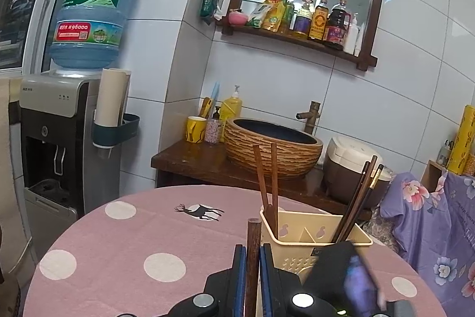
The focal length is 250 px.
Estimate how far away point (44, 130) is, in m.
0.59
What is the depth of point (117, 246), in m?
0.40
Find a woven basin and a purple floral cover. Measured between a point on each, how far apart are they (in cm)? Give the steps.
Woven basin: pixel (299, 151), depth: about 82.9 cm
Purple floral cover: pixel (437, 233), depth: about 80.5 cm
Gap across the image: about 65.8 cm
Depth gap = 82.9 - 80.5 = 2.4 cm
Straight-line distance = sqrt(gap across the image^2 + depth gap^2) = sqrt(65.8^2 + 2.4^2) = 65.8 cm
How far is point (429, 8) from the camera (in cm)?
85.8
